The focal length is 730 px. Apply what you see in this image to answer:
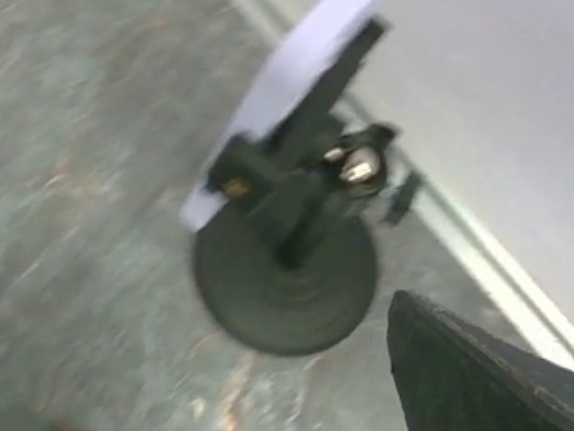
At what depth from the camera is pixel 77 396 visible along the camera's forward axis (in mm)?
405

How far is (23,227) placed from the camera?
42.4 cm

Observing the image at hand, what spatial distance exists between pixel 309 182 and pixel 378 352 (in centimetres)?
19.0

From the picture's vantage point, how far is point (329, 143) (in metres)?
0.279

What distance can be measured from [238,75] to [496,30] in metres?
0.164

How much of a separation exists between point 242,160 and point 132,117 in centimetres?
22.5

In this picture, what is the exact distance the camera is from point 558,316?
491 mm

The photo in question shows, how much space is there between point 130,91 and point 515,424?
401mm

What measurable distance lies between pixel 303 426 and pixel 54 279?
0.554ft

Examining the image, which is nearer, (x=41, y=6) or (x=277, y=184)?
(x=277, y=184)

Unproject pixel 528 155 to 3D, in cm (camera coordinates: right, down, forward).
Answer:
(13.8, -3.5, 43.9)

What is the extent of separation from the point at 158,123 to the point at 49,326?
0.144 meters

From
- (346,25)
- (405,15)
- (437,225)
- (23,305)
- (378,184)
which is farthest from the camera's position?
(437,225)

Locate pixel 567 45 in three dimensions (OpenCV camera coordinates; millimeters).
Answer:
(134, -82, 368)

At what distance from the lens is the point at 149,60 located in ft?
1.541

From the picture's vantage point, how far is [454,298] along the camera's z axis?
465 millimetres

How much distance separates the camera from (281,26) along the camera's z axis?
496mm

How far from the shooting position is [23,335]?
1.338 ft

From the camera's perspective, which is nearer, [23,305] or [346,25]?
[346,25]

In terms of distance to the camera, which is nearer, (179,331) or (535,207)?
(179,331)

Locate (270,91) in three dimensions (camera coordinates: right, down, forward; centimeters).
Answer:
(-0.6, -4.1, 24.0)

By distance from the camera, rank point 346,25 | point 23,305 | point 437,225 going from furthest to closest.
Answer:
1. point 437,225
2. point 23,305
3. point 346,25

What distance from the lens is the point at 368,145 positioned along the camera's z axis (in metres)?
0.284
